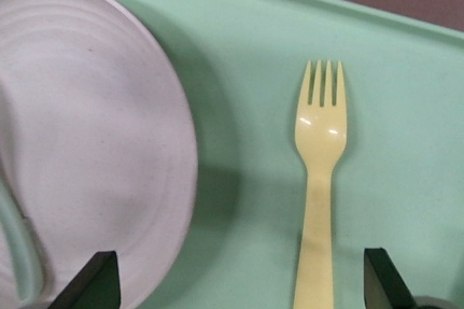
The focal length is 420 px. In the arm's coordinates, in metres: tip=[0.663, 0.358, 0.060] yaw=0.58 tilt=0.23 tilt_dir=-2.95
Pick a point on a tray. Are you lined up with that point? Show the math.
Tray: pixel (447, 103)
Spot straight below the gripper: (272, 213)
Offset right in the image ≈ 0.087 m
Offset up in the image ≈ 0.059 m
Image right, in the arm's axes = (cos(yaw), sin(yaw)) = (cos(0.58), sin(0.58)) = (0.836, 0.548)
Image up, in the arm's axes = (-sin(yaw), cos(yaw)) = (-0.548, 0.836)
Move = offset right · image right + offset up · image up = 0.087 · (0.836, 0.548) + 0.059 · (-0.548, 0.836) = (0.040, 0.097) m
Target = tip + move = (0.663, 0.358) + (0.040, 0.097) = (0.703, 0.455) m
Distance to move = √(0.040² + 0.097²) = 0.105 m
Lined up (within 0.02 m)? 0.105 ≥ 0.02, so no
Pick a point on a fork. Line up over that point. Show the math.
Fork: pixel (321, 114)
Spot straight below the gripper: (272, 213)
Offset right in the image ≈ 0.027 m
Offset up in the image ≈ 0.054 m
Image right, in the arm's axes = (cos(yaw), sin(yaw)) = (cos(0.58), sin(0.58)) = (0.836, 0.548)
Image up, in the arm's axes = (-sin(yaw), cos(yaw)) = (-0.548, 0.836)
Move = offset right · image right + offset up · image up = 0.027 · (0.836, 0.548) + 0.054 · (-0.548, 0.836) = (-0.007, 0.060) m
Target = tip + move = (0.663, 0.358) + (-0.007, 0.060) = (0.656, 0.418) m
Distance to move = √((-0.007)² + 0.060²) = 0.060 m
Lined up already (within 0.02 m)? 0.060 ≥ 0.02, so no
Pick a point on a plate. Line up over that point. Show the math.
Plate: pixel (86, 122)
Spot straight below the gripper: (272, 213)
Offset right in the image ≈ -0.108 m
Offset up in the image ≈ 0.049 m
Image right, in the arm's axes = (cos(yaw), sin(yaw)) = (cos(0.58), sin(0.58)) = (0.836, 0.548)
Image up, in the arm's axes = (-sin(yaw), cos(yaw)) = (-0.548, 0.836)
Move = offset right · image right + offset up · image up = -0.108 · (0.836, 0.548) + 0.049 · (-0.548, 0.836) = (-0.117, -0.018) m
Target = tip + move = (0.663, 0.358) + (-0.117, -0.018) = (0.546, 0.340) m
Distance to move = √((-0.117)² + (-0.018)²) = 0.118 m
Lined up already (within 0.02 m)? 0.118 ≥ 0.02, so no
